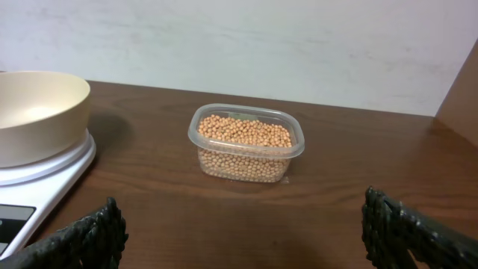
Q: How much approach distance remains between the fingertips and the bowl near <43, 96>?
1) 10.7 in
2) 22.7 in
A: 1)
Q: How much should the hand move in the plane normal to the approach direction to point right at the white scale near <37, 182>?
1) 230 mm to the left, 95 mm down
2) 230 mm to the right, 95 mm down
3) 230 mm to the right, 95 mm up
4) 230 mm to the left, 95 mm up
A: 1)
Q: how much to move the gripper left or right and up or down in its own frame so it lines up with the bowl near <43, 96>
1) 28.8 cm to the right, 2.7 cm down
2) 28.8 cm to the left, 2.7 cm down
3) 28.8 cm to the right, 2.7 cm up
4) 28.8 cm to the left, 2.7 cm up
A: 2)
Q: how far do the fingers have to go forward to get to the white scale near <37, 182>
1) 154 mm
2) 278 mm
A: 1)
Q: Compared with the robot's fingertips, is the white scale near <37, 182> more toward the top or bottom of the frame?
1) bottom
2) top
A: 2)
